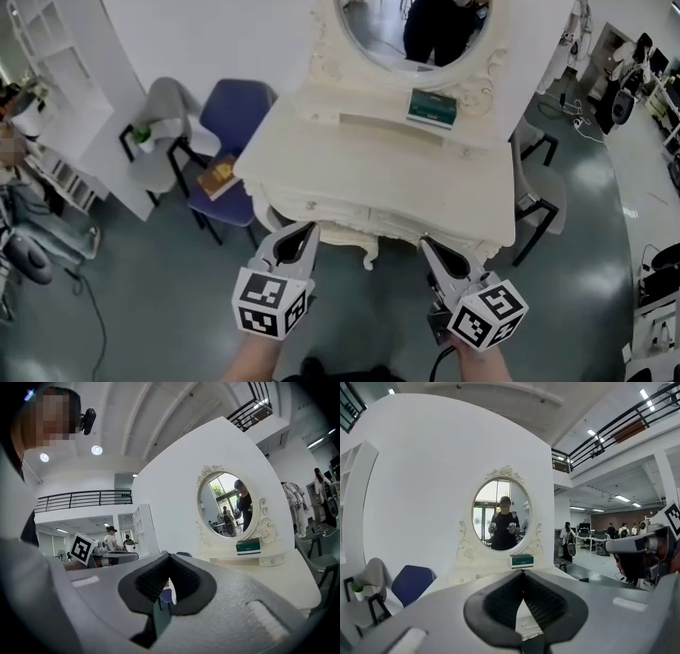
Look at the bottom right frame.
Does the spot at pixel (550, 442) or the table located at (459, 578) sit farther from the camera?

the spot at pixel (550, 442)

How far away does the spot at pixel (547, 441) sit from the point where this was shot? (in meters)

3.858 m

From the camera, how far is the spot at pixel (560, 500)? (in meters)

3.765 m

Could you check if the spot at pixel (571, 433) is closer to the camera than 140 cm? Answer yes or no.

no

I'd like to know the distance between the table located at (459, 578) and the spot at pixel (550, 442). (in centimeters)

527.8 cm

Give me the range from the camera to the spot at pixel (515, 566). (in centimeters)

62.9 cm

